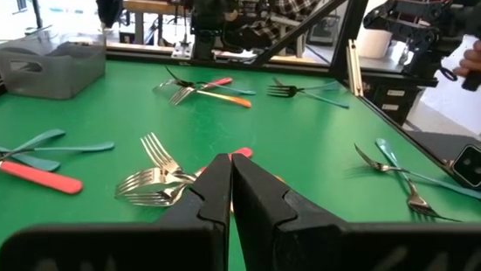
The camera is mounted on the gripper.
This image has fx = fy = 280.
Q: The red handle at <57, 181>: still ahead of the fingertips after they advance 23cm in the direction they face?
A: No
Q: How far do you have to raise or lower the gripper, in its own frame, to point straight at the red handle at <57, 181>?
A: Down by 11.6cm
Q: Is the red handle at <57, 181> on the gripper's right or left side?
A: Left
